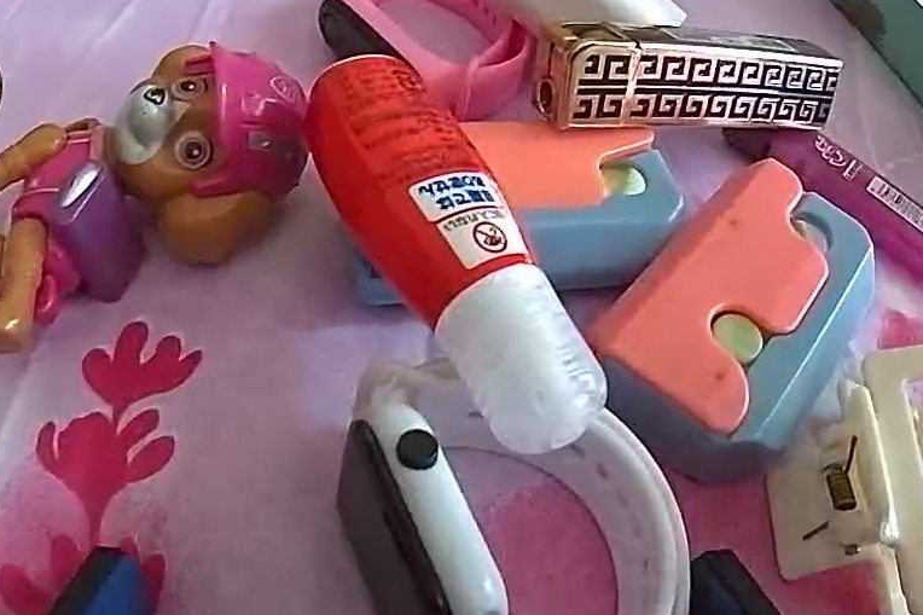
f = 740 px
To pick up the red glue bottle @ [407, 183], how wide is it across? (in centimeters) 2.1 cm or so.
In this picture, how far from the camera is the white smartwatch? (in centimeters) Somewhere near 9.0 cm.
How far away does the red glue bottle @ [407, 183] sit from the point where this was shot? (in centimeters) Around 11.3 cm.
